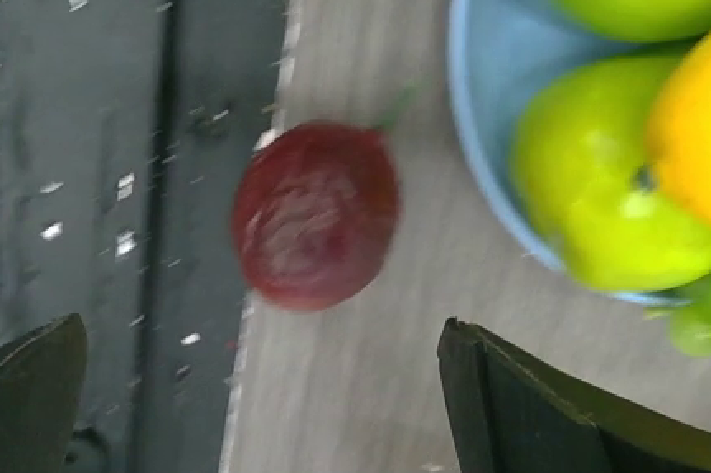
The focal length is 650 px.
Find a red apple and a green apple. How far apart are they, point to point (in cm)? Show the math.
Red apple: pixel (315, 203), depth ≈ 19.1 cm
Green apple: pixel (621, 236), depth ≈ 17.8 cm
Gap across the image ≈ 8.4 cm
Depth gap = 19.1 - 17.8 = 1.3 cm
Total distance = √(gap across the image² + depth gap²) = √(8.4² + 1.3²) = 8.5 cm
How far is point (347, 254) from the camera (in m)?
0.199
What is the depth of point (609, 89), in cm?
17.8
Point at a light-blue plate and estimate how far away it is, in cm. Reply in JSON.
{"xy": [513, 45], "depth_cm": 21.4}
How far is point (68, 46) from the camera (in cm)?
22.3
